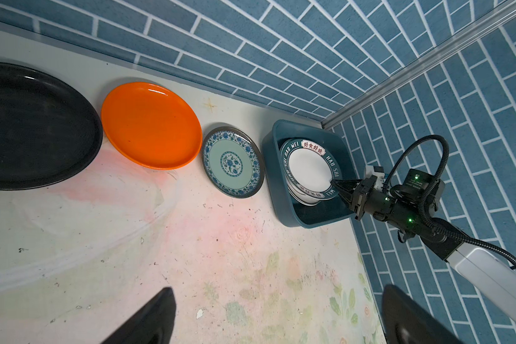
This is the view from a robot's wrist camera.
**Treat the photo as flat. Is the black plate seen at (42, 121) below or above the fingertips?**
Above.

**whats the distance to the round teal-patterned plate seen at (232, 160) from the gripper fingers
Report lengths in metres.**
0.382m.

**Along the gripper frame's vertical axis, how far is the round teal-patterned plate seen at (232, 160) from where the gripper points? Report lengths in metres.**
Down 0.094m.

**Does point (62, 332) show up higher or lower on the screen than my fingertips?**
Lower.

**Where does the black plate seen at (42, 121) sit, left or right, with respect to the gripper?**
Left.

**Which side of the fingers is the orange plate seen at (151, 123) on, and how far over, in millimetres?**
Left 213mm.

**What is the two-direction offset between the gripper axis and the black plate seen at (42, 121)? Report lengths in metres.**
Left 0.296m, then up 0.024m.

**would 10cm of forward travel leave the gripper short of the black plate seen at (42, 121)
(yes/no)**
Yes.

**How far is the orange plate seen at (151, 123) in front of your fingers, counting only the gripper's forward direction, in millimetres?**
300mm.

